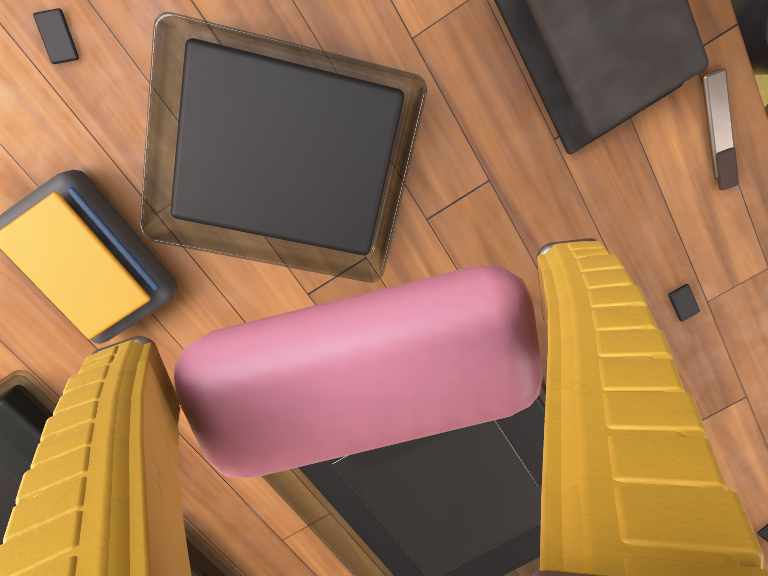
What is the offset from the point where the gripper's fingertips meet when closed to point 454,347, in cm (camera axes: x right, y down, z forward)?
(2.9, 0.3, -2.6)

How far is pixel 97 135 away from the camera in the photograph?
58.2 centimetres

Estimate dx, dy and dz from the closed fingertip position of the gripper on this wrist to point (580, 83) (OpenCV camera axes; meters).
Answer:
(0.213, -0.224, 0.365)

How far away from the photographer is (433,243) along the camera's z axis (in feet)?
2.151

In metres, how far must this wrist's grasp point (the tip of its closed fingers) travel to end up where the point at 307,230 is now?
0.437

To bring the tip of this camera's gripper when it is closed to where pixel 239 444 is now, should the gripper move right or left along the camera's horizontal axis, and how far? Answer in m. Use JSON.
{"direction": "left", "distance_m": 0.032}

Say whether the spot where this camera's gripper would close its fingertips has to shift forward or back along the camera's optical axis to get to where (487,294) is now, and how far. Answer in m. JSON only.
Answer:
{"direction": "back", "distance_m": 0.026}

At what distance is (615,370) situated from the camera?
0.091 meters

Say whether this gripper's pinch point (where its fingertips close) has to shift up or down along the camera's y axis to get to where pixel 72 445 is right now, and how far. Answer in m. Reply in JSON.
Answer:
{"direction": "down", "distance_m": 0.019}

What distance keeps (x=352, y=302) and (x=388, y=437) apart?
4.2 centimetres

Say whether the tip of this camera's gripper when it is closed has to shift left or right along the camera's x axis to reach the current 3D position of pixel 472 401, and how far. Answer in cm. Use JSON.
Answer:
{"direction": "right", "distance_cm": 3.6}

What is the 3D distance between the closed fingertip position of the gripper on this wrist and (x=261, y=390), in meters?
0.038

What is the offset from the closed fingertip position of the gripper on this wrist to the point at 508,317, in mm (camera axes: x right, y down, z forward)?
(44, -5, -26)

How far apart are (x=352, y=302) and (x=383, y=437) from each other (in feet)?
0.136

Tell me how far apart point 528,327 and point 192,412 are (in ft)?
0.322

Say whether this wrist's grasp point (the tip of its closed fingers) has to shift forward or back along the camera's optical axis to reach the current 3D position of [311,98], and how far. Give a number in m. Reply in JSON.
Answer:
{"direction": "forward", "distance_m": 0.374}

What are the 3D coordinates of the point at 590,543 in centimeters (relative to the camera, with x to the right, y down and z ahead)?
(2.5, 3.0, 6.1)

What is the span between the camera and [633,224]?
0.667 m

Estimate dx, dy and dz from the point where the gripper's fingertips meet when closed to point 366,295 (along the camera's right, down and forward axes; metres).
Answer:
(0.005, -0.011, -0.017)

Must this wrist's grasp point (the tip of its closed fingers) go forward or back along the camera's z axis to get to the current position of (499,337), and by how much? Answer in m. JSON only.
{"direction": "back", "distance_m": 0.026}
